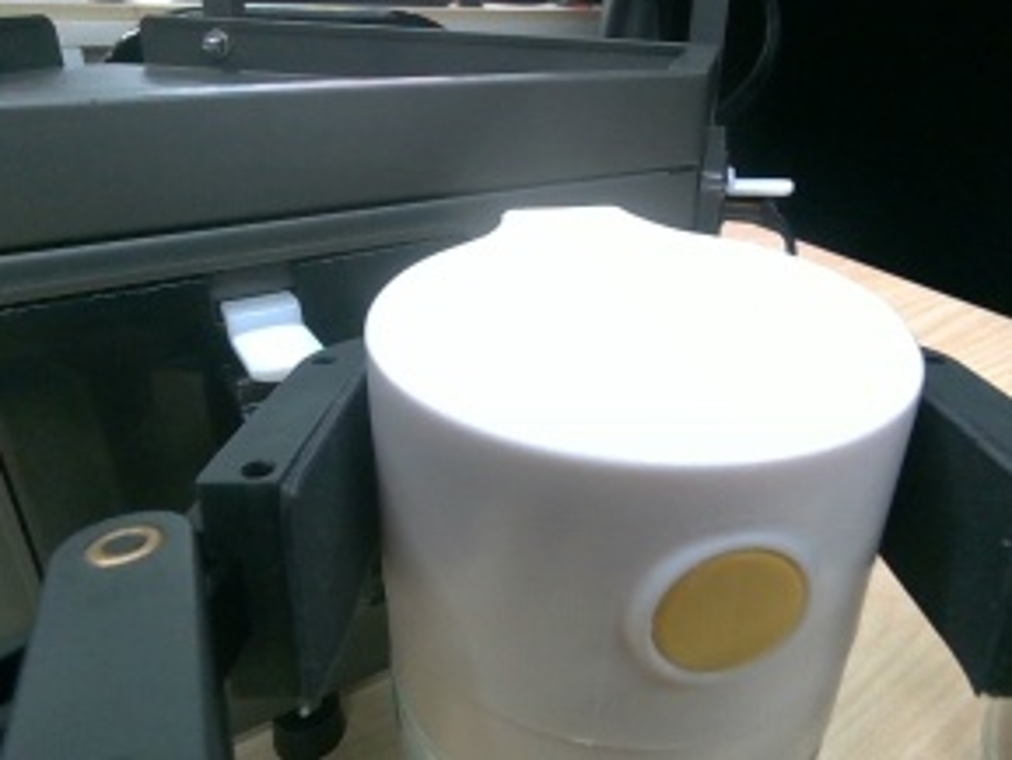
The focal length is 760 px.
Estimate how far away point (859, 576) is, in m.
0.081
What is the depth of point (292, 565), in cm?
7.2
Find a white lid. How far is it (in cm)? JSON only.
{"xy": [611, 337], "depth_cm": 8.2}
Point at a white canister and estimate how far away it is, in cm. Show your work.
Position in the image: (642, 383)
Endpoints: (379, 483), (891, 483)
Size in pixels = 891 − 379 = 512 px
Actual size ≈ 5.2 cm
Distance = focal length × actual size / size in pixels = 760 × 5.2 / 512 = 7.7 cm
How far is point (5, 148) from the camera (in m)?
0.121
